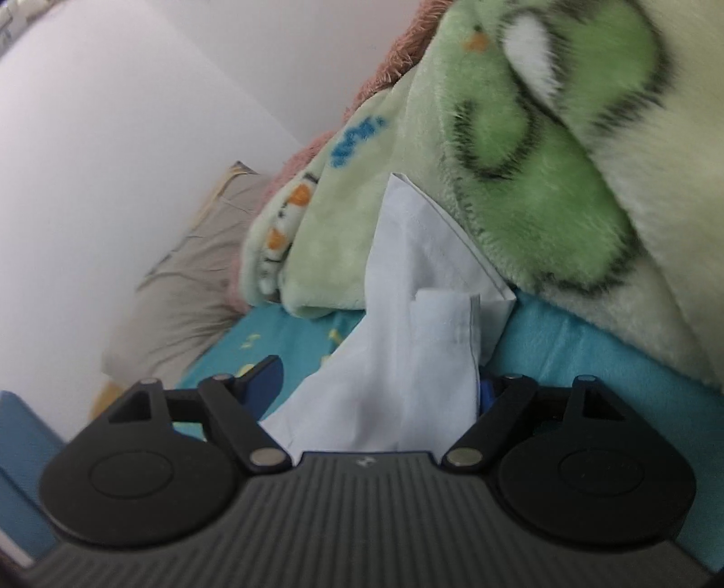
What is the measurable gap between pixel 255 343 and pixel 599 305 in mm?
471

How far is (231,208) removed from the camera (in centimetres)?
78.6

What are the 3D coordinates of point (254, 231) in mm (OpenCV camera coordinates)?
(-143, -61, 403)

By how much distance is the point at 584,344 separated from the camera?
0.379 feet

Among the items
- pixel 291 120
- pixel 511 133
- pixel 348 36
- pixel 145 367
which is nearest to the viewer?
pixel 511 133

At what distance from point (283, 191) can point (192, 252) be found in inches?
18.11

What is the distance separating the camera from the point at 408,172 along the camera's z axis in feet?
0.662

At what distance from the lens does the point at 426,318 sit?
133mm

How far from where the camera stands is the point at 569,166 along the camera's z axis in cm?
9.4

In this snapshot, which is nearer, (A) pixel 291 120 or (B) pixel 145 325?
(B) pixel 145 325

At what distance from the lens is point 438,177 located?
6.57 inches

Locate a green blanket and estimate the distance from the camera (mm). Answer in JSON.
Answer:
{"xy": [565, 149], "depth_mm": 94}

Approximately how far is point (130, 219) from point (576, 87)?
1069 millimetres

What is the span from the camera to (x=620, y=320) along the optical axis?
0.293 feet

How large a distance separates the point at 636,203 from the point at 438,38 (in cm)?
17.5

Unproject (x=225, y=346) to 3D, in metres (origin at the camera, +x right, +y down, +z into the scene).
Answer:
(-0.270, 0.125, 0.590)

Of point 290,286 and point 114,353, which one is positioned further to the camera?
point 114,353

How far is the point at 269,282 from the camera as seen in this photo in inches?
16.13
